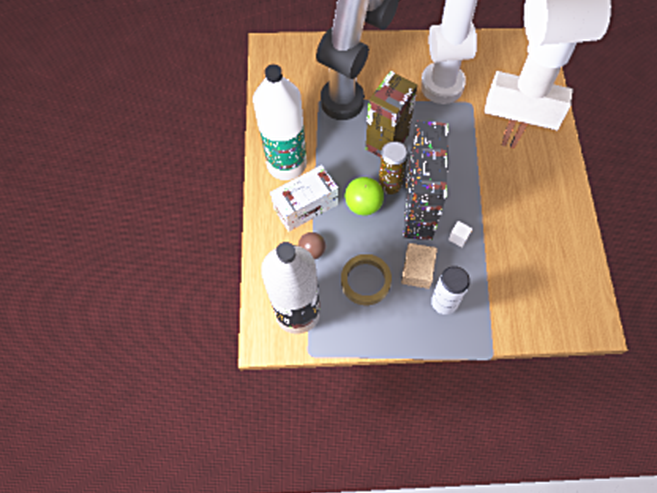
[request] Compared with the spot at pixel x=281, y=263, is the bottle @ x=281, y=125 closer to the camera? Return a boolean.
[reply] False
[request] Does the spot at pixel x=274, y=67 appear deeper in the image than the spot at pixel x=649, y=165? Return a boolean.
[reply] False
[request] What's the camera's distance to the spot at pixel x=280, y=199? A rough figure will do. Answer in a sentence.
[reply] I'd estimate 1.3 m.
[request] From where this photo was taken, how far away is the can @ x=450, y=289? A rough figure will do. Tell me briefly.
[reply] Close to 1.1 m.
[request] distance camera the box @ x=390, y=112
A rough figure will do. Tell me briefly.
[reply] Maybe 1.2 m.
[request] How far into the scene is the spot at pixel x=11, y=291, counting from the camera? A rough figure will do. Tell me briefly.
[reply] 2.1 m from the camera.
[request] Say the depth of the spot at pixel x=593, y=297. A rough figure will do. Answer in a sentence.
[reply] Its depth is about 1.3 m.
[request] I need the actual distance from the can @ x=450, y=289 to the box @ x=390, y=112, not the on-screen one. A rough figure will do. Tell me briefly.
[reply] ~0.4 m
